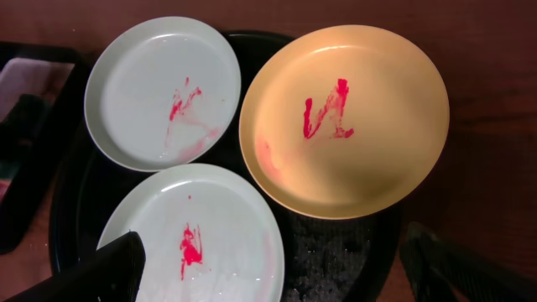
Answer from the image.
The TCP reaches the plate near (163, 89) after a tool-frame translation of 123 millimetres to the left, 3 millimetres up and 249 millimetres forward.
